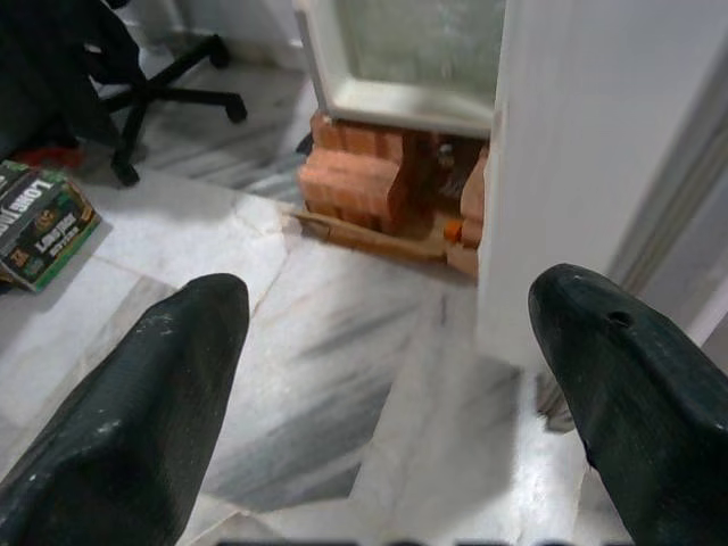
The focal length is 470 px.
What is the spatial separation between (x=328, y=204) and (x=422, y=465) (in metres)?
0.552

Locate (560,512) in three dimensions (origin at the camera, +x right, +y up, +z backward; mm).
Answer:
(289, -365, -687)

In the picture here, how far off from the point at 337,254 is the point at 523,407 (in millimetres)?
485

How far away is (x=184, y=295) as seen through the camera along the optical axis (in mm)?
81

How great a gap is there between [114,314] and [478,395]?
0.793 m

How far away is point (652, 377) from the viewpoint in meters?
0.062

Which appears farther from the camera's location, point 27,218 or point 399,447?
point 27,218

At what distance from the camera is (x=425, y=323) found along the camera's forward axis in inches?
34.95

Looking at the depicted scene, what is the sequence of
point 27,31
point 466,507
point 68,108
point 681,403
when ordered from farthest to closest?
point 68,108 > point 27,31 > point 466,507 > point 681,403

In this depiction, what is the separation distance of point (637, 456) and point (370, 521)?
0.753 meters

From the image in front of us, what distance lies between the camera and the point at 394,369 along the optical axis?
2.790 ft

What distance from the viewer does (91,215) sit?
3.758 feet

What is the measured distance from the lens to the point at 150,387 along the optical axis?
0.060 m

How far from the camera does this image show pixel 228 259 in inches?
41.15

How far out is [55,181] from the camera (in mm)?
1053

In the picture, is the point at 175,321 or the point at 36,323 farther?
the point at 36,323

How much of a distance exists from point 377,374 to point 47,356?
714 mm

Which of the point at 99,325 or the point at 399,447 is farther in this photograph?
the point at 99,325

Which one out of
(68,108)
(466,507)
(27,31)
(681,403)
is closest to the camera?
(681,403)

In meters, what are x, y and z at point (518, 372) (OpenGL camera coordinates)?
(0.266, -0.181, -0.816)

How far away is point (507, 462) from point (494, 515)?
0.274ft

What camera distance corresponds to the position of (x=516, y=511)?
27.45 inches

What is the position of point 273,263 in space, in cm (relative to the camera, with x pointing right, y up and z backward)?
(-21.2, 1.8, -102.0)
